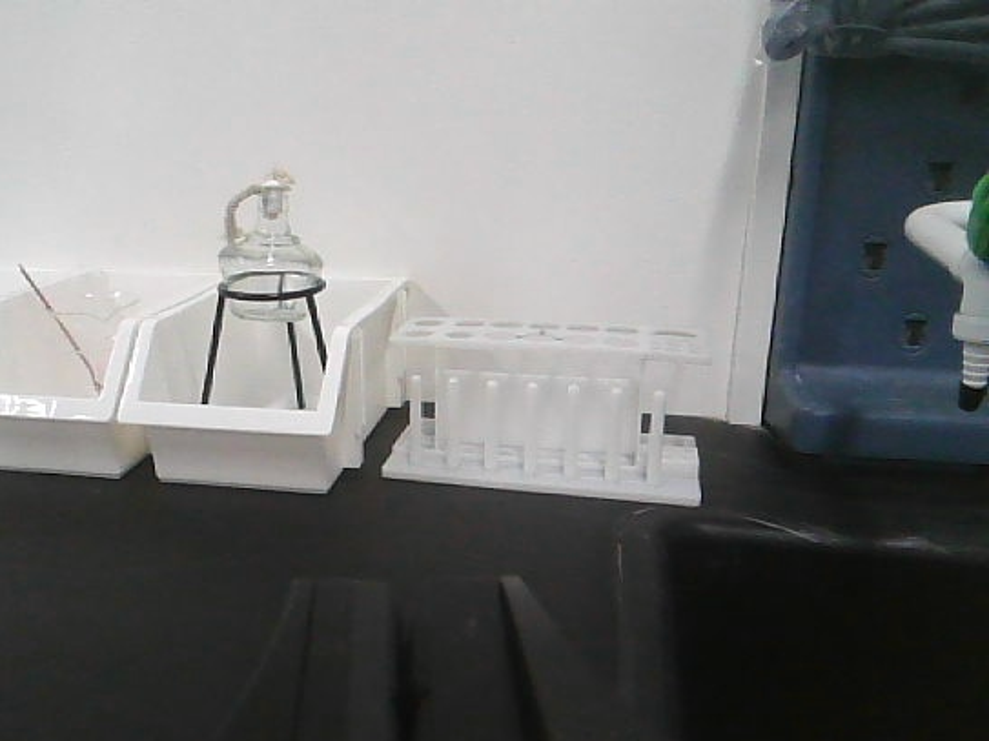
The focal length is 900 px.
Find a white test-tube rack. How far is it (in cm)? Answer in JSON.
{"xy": [521, 405], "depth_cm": 65.6}
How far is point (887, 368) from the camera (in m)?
0.711
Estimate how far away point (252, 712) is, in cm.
8.6
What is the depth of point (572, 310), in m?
0.786
